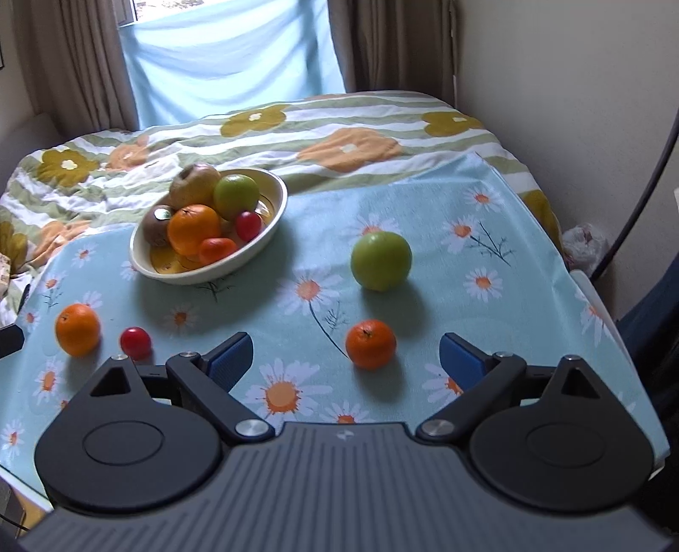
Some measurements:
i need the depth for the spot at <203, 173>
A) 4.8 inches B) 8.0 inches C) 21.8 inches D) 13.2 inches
D
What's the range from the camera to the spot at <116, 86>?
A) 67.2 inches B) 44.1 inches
B
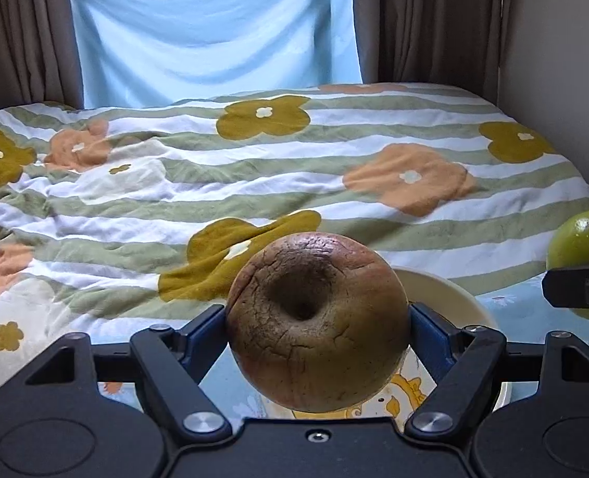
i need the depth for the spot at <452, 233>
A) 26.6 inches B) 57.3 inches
A
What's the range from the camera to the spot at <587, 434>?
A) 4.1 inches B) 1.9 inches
B
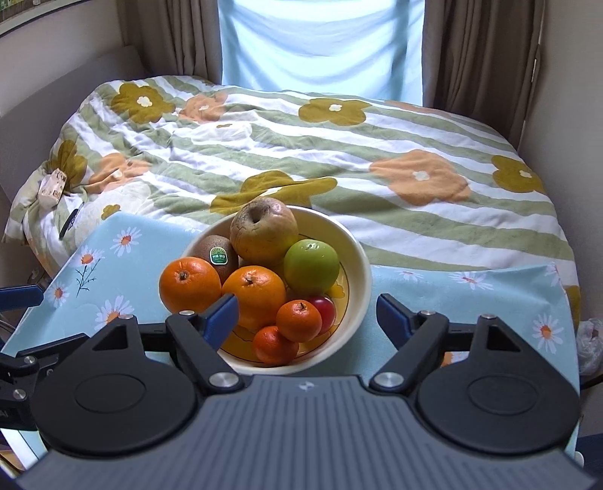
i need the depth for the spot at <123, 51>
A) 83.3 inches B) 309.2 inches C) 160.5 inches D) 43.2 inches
D
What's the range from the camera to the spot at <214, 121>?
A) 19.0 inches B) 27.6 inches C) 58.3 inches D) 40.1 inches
D
